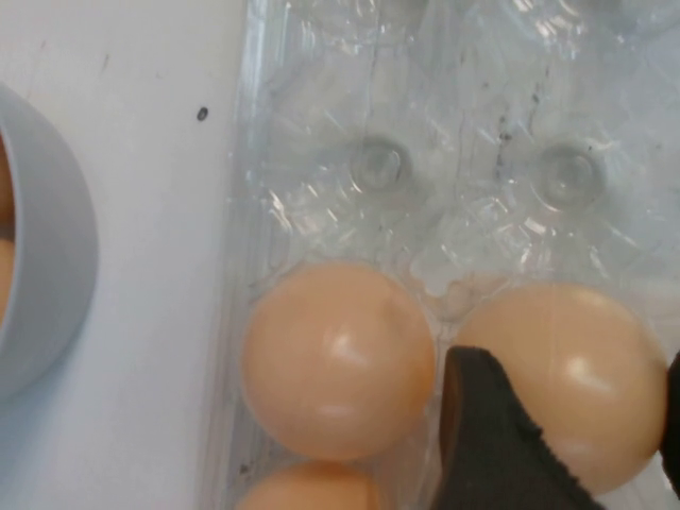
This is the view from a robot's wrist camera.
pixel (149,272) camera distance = 0.165 meters
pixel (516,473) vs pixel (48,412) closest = Pixel (516,473)
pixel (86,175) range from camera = 0.169 meters
